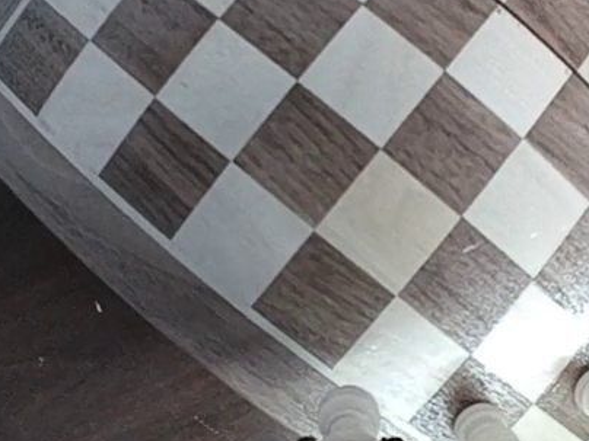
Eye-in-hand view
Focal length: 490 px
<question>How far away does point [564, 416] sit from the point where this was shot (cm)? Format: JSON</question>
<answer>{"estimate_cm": 13.9}</answer>
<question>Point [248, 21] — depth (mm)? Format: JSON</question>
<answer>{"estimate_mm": 135}</answer>
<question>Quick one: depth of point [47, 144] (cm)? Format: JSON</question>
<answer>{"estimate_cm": 14.4}</answer>
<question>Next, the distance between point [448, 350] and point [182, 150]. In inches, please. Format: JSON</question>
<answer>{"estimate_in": 3.9}</answer>
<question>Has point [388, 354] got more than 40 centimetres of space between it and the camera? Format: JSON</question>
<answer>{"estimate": false}</answer>
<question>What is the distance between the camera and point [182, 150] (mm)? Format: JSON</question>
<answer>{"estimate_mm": 141}</answer>
